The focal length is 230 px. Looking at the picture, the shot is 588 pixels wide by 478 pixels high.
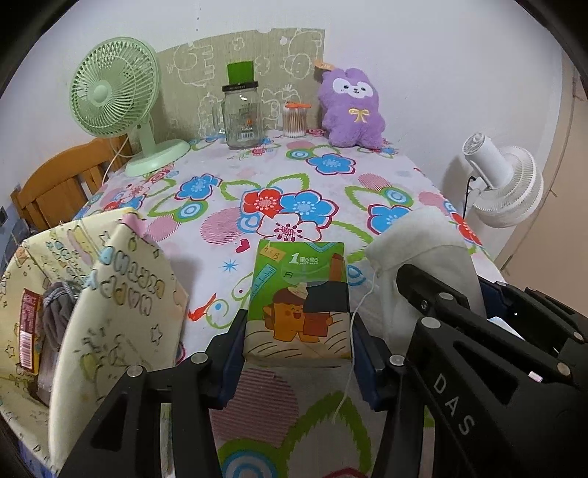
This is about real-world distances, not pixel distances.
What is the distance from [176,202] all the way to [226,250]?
142mm

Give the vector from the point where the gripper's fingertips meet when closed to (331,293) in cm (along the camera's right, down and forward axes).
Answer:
(1.8, -1.6, -1.8)

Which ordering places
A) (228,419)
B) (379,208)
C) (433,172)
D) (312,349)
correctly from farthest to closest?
(433,172), (379,208), (228,419), (312,349)

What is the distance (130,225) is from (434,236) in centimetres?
17.0

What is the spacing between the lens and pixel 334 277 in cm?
11.9

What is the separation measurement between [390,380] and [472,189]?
0.673 m

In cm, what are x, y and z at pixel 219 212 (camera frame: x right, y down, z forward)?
(-9.4, -5.4, 26.3)

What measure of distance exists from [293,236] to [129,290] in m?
0.163

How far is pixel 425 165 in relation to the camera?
59.4 cm

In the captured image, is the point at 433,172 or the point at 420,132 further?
the point at 433,172

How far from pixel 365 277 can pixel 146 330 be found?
0.570 feet

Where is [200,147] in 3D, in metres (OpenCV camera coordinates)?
(-0.226, -0.257, 0.452)

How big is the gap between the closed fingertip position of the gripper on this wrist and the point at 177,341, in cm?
9.5

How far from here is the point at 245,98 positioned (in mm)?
342

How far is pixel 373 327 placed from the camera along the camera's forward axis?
159mm

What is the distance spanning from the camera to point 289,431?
111 mm

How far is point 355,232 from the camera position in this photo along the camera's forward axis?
234mm

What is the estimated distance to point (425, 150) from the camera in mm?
556

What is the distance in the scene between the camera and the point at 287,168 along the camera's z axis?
0.340 m

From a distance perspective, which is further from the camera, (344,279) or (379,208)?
(379,208)

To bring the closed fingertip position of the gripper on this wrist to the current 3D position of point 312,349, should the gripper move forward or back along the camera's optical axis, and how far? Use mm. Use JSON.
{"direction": "back", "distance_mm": 36}

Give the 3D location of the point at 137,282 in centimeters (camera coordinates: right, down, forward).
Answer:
(-9.0, 1.4, 10.4)

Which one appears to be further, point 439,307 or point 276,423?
point 276,423

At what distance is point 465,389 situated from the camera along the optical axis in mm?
34

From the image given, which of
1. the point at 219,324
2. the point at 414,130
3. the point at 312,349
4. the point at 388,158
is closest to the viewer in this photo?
the point at 312,349

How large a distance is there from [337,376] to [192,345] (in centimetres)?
10.9

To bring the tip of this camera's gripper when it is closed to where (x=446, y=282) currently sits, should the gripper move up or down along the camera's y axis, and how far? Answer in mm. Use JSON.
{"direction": "up", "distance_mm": 22}
